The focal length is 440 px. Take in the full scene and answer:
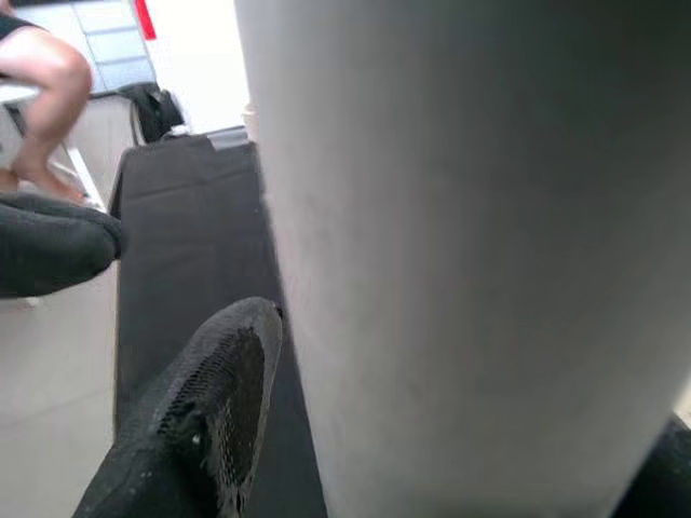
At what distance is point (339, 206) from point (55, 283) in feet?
0.388

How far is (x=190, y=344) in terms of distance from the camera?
0.077 meters

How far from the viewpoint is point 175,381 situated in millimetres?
66

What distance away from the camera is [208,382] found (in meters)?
0.065

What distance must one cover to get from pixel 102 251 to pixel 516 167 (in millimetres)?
127

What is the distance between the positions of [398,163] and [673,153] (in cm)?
2.0

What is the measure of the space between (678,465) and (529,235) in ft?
0.148

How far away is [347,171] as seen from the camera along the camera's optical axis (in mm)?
38

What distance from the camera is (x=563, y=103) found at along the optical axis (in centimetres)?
3.1

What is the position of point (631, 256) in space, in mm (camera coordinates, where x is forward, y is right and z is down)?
(36, 24, 0)

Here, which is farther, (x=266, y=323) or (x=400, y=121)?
(x=266, y=323)

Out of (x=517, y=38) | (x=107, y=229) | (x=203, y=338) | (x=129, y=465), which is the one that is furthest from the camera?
(x=107, y=229)

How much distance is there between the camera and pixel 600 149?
0.105 feet

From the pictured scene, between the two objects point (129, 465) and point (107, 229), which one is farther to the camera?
point (107, 229)

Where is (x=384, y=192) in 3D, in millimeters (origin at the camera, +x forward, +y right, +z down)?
(37, 3, -5)

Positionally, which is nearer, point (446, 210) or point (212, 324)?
point (446, 210)

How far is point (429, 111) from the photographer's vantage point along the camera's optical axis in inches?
1.29

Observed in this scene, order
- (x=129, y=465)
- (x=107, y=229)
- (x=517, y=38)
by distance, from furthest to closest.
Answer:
1. (x=107, y=229)
2. (x=129, y=465)
3. (x=517, y=38)

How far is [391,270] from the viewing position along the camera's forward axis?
0.040 metres

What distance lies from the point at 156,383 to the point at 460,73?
64 millimetres

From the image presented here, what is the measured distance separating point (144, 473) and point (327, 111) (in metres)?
0.050

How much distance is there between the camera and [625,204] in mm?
34

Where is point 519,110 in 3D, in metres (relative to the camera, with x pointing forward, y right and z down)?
(0.032, 0.013, -0.010)
